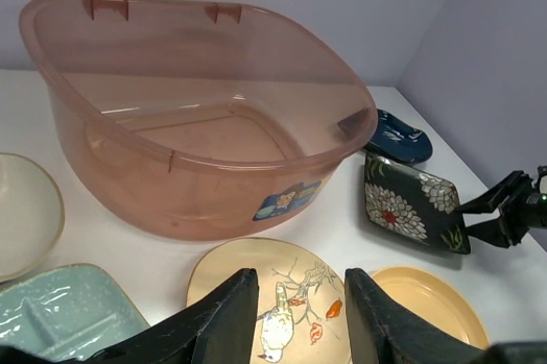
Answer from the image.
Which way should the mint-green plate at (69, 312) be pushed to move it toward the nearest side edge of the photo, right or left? left
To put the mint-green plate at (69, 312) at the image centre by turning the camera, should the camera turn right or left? left
